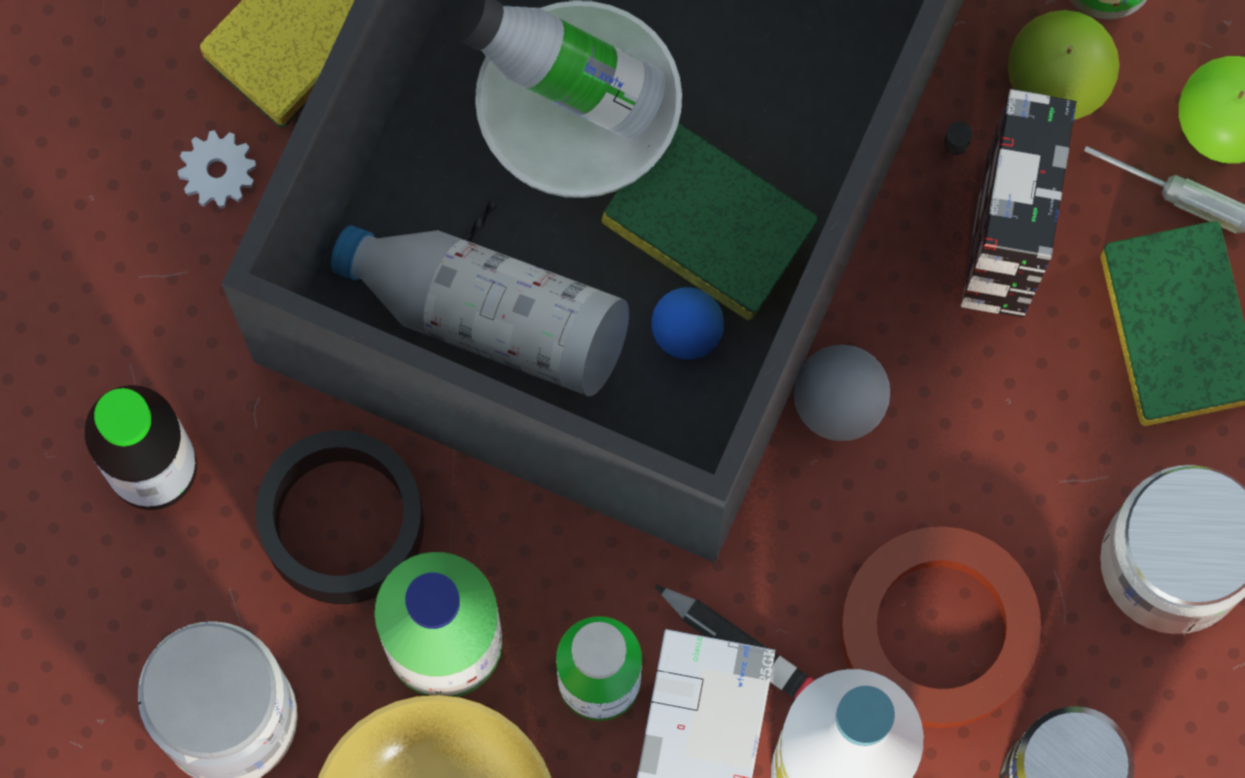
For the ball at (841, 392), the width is 0.06 m.
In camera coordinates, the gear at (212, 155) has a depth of 2.59 m.
